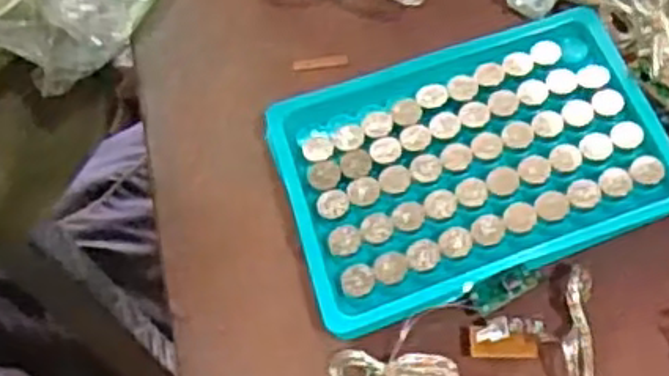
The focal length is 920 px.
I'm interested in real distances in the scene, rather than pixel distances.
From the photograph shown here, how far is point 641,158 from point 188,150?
0.565 feet

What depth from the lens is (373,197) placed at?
32.4 centimetres

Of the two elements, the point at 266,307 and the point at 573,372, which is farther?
the point at 266,307

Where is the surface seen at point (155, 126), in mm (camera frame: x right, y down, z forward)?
(-70, -25, 378)

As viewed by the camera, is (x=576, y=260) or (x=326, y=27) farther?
(x=326, y=27)

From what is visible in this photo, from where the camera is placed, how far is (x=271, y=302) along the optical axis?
329mm

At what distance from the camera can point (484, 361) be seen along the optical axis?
0.30 meters

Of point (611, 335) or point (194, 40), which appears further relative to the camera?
point (194, 40)

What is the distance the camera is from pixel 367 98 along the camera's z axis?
0.35 metres

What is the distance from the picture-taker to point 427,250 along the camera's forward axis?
1.003 feet

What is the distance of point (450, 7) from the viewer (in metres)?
0.38

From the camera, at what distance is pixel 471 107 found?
13.04 inches

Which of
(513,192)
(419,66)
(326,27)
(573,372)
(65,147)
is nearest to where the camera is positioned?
(573,372)

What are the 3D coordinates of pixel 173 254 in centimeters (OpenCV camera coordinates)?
(-5.8, 2.4, 34.6)

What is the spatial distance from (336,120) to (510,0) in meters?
0.09

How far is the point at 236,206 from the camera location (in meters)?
0.35

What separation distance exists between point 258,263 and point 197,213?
32 millimetres

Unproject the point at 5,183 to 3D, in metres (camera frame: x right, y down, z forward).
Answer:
(-0.163, -0.003, 0.484)

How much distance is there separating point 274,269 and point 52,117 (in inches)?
7.57

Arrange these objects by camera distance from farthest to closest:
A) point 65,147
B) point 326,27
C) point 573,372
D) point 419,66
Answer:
1. point 65,147
2. point 326,27
3. point 419,66
4. point 573,372

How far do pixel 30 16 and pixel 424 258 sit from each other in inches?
7.30

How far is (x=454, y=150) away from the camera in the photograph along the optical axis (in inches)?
12.75
